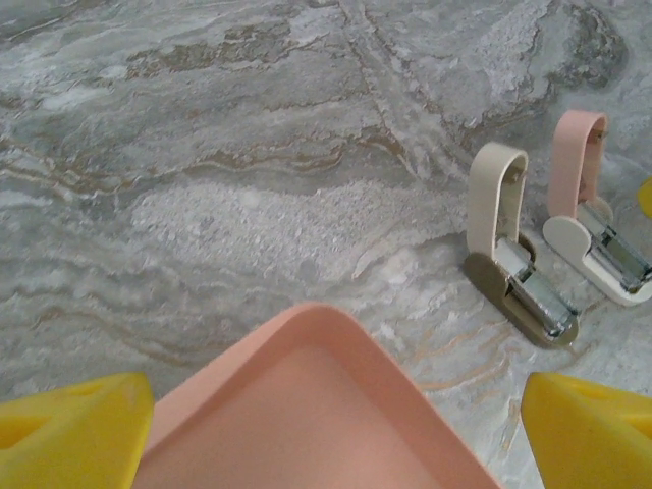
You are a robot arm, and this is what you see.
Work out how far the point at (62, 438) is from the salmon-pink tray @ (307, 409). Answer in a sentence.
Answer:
The 3D distance between the point at (62, 438) and the salmon-pink tray @ (307, 409) comes to 12.8 cm.
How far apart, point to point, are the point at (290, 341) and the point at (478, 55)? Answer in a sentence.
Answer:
The estimated distance from the point at (478, 55) to the point at (290, 341) is 26.1 cm.
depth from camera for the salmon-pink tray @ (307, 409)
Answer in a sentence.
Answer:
From the lens, the salmon-pink tray @ (307, 409) is about 18.1 cm away.
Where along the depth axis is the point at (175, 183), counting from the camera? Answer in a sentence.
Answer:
The point at (175, 183) sits 23.0 cm from the camera.
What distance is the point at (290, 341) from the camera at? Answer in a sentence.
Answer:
The distance from the camera to the point at (290, 341) is 18.5 cm.
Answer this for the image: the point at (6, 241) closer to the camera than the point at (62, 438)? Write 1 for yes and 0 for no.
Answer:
0
